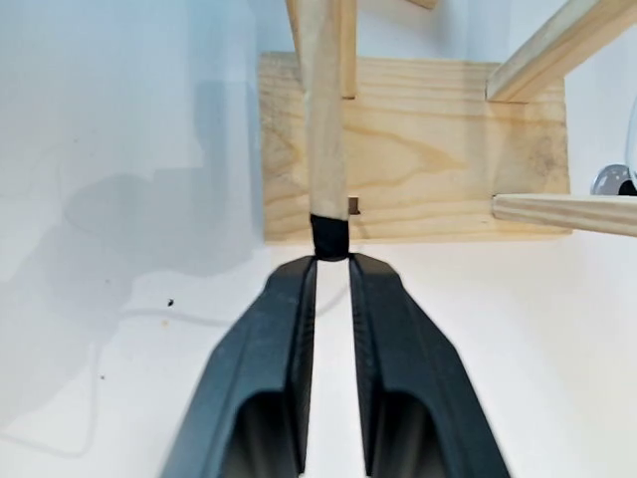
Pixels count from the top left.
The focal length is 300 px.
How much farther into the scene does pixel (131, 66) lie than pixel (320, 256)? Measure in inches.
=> 4.7 inches.
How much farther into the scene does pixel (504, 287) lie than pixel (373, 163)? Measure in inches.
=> 1.5 inches.
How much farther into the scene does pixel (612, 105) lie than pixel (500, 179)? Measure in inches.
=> 1.6 inches.
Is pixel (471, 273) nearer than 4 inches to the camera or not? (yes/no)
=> No.
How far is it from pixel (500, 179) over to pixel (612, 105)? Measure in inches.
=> 6.1 inches.
